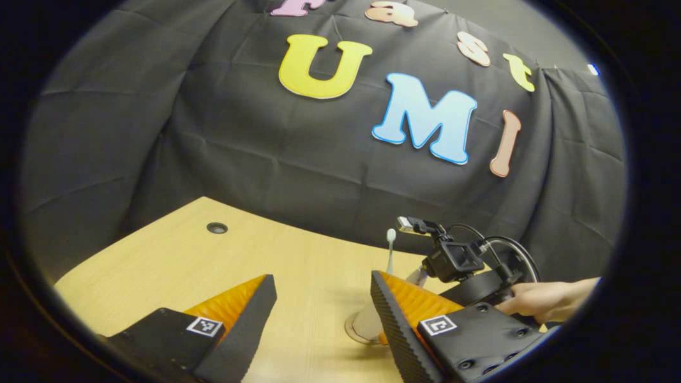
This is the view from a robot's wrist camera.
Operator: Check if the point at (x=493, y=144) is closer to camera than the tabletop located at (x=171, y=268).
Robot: no
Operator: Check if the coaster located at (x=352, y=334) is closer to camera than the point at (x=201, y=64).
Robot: yes
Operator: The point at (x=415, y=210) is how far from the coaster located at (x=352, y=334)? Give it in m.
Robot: Estimated: 0.608 m.
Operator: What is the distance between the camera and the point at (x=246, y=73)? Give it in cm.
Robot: Maybe 66.7 cm.
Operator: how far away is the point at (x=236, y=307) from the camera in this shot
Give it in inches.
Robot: It's roughly 3.4 in from the lens.
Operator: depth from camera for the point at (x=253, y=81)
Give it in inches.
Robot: About 26.7 in from the camera.
